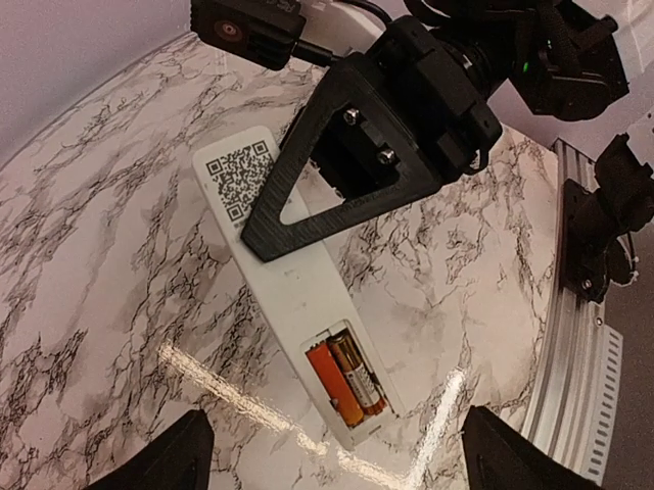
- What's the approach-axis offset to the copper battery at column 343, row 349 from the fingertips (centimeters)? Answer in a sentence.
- The axial distance from the jaws to the copper battery at column 343, row 349 is 5.1 cm.
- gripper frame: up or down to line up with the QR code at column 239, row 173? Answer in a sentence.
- In the gripper's own frame, the vertical direction toward the QR code at column 239, row 173 is up.
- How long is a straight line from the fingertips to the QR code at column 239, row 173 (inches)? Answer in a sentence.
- The separation between the fingertips and the QR code at column 239, row 173 measures 3.9 in.
